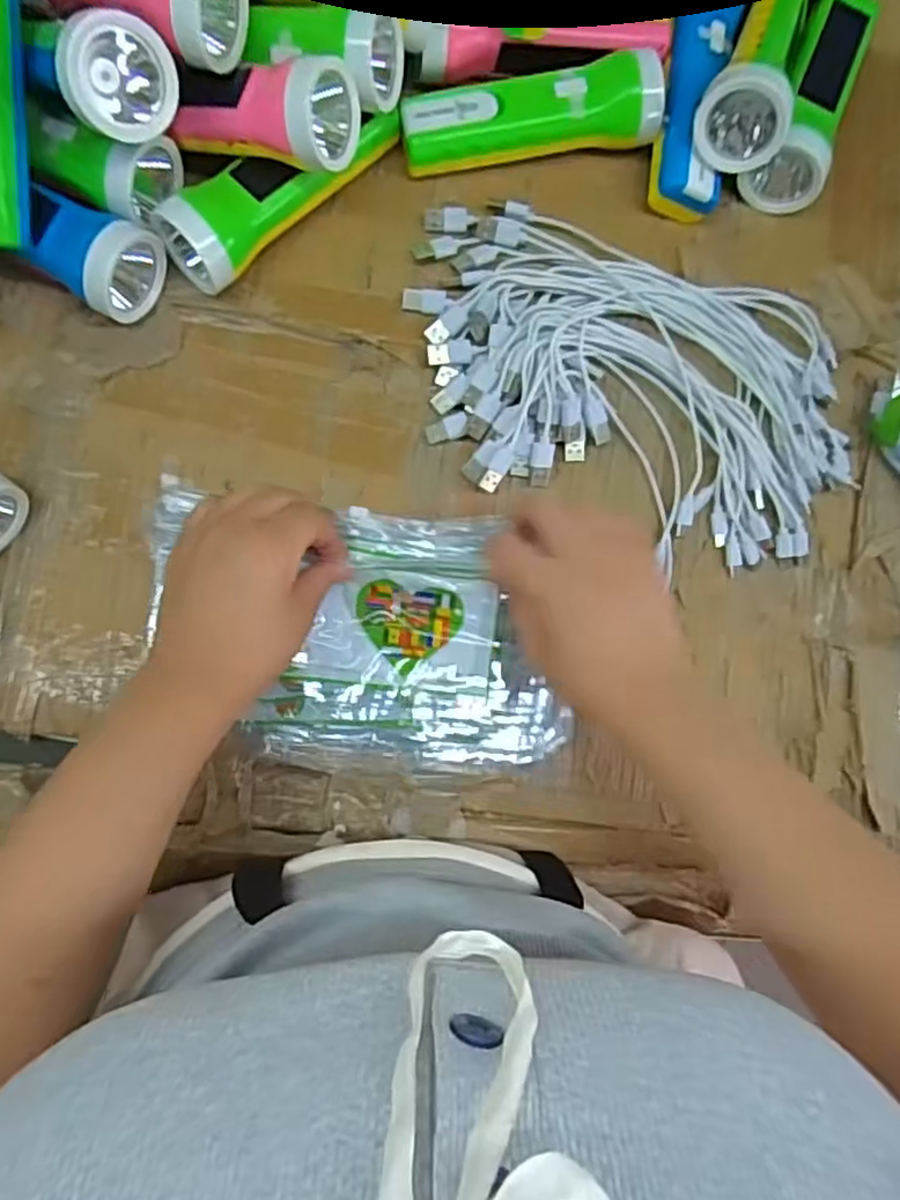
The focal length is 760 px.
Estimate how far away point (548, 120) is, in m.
0.452
